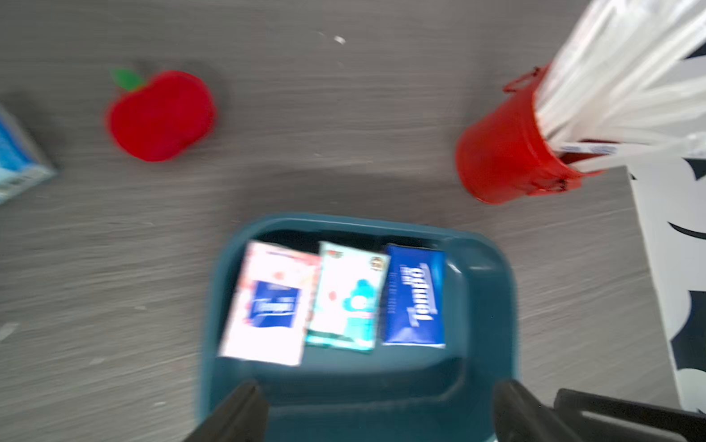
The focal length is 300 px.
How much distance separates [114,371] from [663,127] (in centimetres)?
44.0

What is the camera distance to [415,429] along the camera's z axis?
0.794 ft

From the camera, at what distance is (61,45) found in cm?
26.1

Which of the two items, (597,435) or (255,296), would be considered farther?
(255,296)

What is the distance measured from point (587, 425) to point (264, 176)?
0.273m

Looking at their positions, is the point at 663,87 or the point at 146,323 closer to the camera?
the point at 663,87

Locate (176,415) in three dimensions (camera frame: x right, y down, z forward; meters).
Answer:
(-0.137, 0.142, 0.239)

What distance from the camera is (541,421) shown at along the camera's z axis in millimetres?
70

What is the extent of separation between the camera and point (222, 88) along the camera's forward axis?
0.938 ft

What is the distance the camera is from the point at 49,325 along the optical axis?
230mm

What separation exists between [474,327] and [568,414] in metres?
0.149

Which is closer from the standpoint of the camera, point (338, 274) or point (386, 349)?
point (338, 274)

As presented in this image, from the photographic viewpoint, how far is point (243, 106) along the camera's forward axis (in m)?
0.288

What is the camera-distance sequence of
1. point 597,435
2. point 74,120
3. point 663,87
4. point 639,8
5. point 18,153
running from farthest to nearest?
point 74,120 > point 18,153 > point 663,87 > point 639,8 > point 597,435

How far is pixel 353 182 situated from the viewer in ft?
0.992

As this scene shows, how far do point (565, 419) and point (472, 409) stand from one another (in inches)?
5.38

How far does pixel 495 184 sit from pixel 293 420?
0.269 meters

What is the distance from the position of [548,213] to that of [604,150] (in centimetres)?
16.2

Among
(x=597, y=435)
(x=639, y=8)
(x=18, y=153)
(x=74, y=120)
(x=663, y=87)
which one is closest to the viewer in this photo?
(x=597, y=435)

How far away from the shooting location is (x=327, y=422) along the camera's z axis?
9.56 inches

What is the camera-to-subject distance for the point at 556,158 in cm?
22.6

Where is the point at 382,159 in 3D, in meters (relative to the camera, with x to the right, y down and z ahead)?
(0.031, -0.060, 0.314)

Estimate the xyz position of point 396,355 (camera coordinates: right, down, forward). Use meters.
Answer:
(0.042, 0.121, 0.282)
